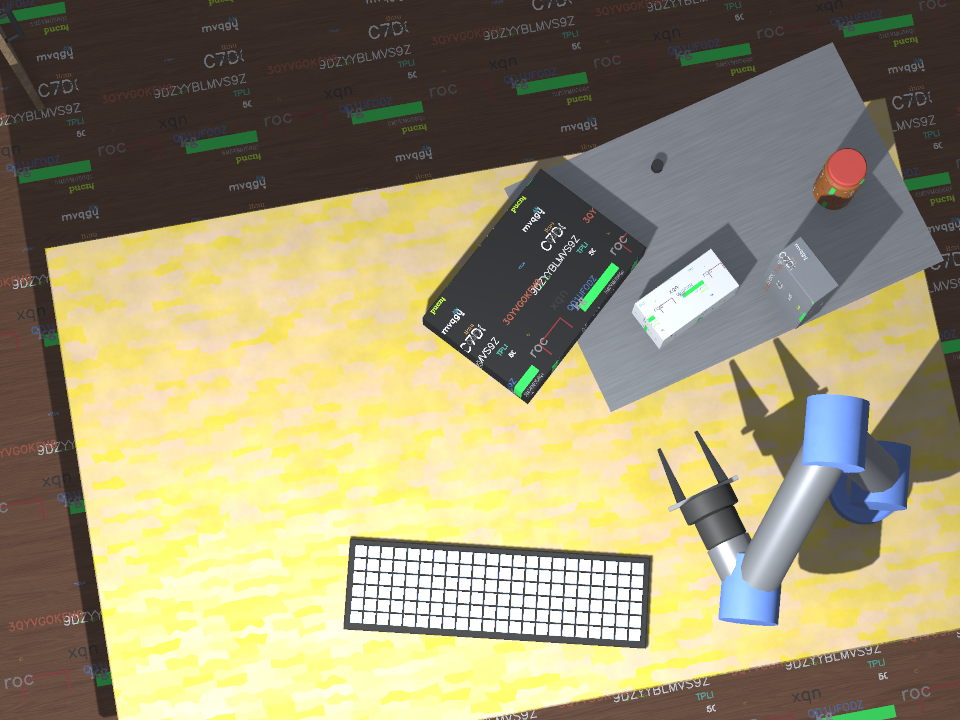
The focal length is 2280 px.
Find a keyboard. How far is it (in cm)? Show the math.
Pixel: (497, 593)
Endpoints: (347, 584), (647, 603)
Apparent size = sqrt((647 - 347)^2 + (603 - 584)^2) = 301 px
True size: about 43.2 cm
Distance from the camera = focal length * true size / apparent size = 2280 * 43.2 / 301 = 327.2 cm
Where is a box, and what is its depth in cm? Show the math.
Pixel: (534, 286)
Endpoints: (473, 362), (593, 208)
Apparent size = sqrt((593 - 473)^2 + (362 - 208)^2) = 195 px
True size: about 28.8 cm
Distance from the camera = focal length * true size / apparent size = 2280 * 28.8 / 195 = 336.7 cm
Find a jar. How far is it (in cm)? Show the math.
Pixel: (840, 178)
Endpoints: (823, 168), (857, 190)
Apparent size = sqrt((857 - 823)^2 + (190 - 168)^2) = 40 px
True size: about 5.9 cm
Distance from the camera = focal length * true size / apparent size = 2280 * 5.9 / 40 = 336.3 cm
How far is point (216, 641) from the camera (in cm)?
326.8
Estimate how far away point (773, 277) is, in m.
3.283
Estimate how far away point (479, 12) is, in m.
4.374
